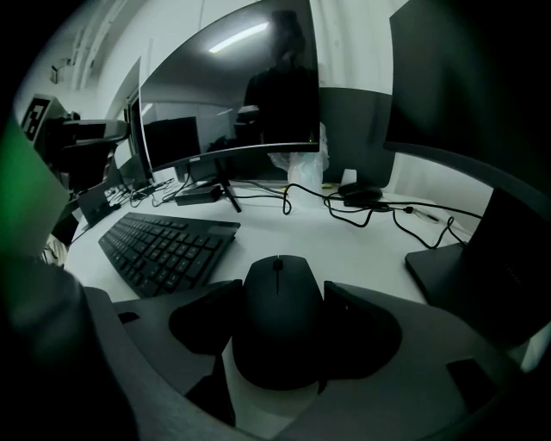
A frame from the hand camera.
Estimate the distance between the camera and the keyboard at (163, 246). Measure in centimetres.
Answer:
Roughly 13.7 centimeters from the viewpoint.
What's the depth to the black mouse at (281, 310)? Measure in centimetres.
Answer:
7.9 centimeters from the camera.
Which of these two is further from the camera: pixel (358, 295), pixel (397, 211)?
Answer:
It's pixel (397, 211).
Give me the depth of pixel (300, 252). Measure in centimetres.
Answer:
Roughly 15.8 centimeters.
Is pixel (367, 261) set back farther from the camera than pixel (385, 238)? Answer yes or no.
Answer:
No
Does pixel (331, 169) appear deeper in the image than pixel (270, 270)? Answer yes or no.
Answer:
Yes
